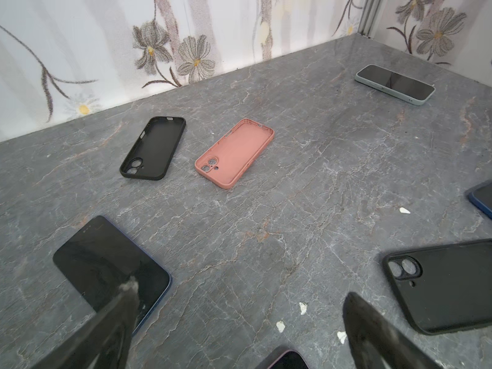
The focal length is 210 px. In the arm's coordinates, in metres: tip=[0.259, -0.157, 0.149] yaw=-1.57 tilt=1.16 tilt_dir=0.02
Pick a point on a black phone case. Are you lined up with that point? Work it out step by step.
Black phone case: pixel (147, 160)
Going straight down, the gripper lands at: (243, 335)
Offset right in the image ≈ -0.161 m
Offset up in the image ≈ 0.232 m
Image right, in the arm's axes = (cos(yaw), sin(yaw)) = (cos(-1.57), sin(-1.57)) = (0.001, -1.000)
Image up, in the arm's axes = (-sin(yaw), cos(yaw)) = (1.000, 0.001)
Move = offset right · image right + offset up · image up = -0.161 · (0.001, -1.000) + 0.232 · (1.000, 0.001) = (0.232, 0.161) m
Target = tip + move = (0.259, -0.157) + (0.232, 0.161) = (0.491, 0.004) m
Length of the move = √(0.232² + 0.161²) = 0.282 m
Lined up (within 0.02 m)? 0.282 ≥ 0.02, so no
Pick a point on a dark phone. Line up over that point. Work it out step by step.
Dark phone: pixel (98, 259)
Going straight down, the gripper lands at: (243, 335)
Offset right in the image ≈ -0.176 m
Offset up in the image ≈ 0.072 m
Image right, in the arm's axes = (cos(yaw), sin(yaw)) = (cos(-1.57), sin(-1.57)) = (0.001, -1.000)
Image up, in the arm's axes = (-sin(yaw), cos(yaw)) = (1.000, 0.001)
Move = offset right · image right + offset up · image up = -0.176 · (0.001, -1.000) + 0.072 · (1.000, 0.001) = (0.072, 0.176) m
Target = tip + move = (0.259, -0.157) + (0.072, 0.176) = (0.331, 0.019) m
Length of the move = √(0.072² + 0.176²) = 0.190 m
Lined up before moving (within 0.02 m)? 0.190 ≥ 0.02, so no
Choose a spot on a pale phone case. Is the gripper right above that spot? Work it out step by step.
Pale phone case: pixel (227, 159)
Going straight down, the gripper lands at: (243, 335)
Offset right in the image ≈ -0.022 m
Offset up in the image ≈ 0.228 m
Image right, in the arm's axes = (cos(yaw), sin(yaw)) = (cos(-1.57), sin(-1.57)) = (0.001, -1.000)
Image up, in the arm's axes = (-sin(yaw), cos(yaw)) = (1.000, 0.001)
Move = offset right · image right + offset up · image up = -0.022 · (0.001, -1.000) + 0.228 · (1.000, 0.001) = (0.228, 0.022) m
Target = tip + move = (0.259, -0.157) + (0.228, 0.022) = (0.487, -0.135) m
Length of the move = √(0.228² + 0.022²) = 0.229 m
Lined up (within 0.02 m)? 0.229 ≥ 0.02, so no
